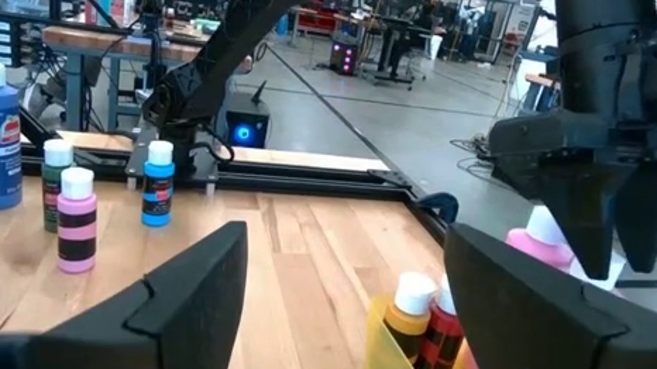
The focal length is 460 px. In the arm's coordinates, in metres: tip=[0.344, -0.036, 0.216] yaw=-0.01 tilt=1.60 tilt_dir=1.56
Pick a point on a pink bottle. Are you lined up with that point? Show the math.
Pink bottle: pixel (76, 202)
Spot straight below the gripper: below the image
Offset right in the image ≈ -0.201 m
Offset up in the image ≈ 0.288 m
Image right, in the arm's axes = (cos(yaw), sin(yaw)) = (cos(-0.01), sin(-0.01)) = (1.000, -0.010)
Image up, in the arm's axes = (-sin(yaw), cos(yaw)) = (0.010, 1.000)
Move = offset right · image right + offset up · image up = -0.201 · (1.000, -0.010) + 0.288 · (0.010, 1.000) = (-0.198, 0.290) m
Target = tip + move = (0.344, -0.036) + (-0.198, 0.290) = (0.146, 0.254) m
Length of the move = √((-0.198)² + 0.290²) = 0.351 m
Lined up (within 0.02 m)? 0.351 ≥ 0.02, so no
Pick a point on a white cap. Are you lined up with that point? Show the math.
White cap: pixel (415, 292)
Spot straight below the gripper: below the image
Offset right in the image ≈ 0.093 m
Offset up in the image ≈ 0.195 m
Image right, in the arm's axes = (cos(yaw), sin(yaw)) = (cos(-0.01), sin(-0.01)) = (1.000, -0.010)
Image up, in the arm's axes = (-sin(yaw), cos(yaw)) = (0.010, 1.000)
Move = offset right · image right + offset up · image up = 0.093 · (1.000, -0.010) + 0.195 · (0.010, 1.000) = (0.095, 0.194) m
Target = tip + move = (0.344, -0.036) + (0.095, 0.194) = (0.439, 0.158) m
Length of the move = √(0.095² + 0.194²) = 0.216 m
Lined up (within 0.02 m)? 0.216 ≥ 0.02, so no
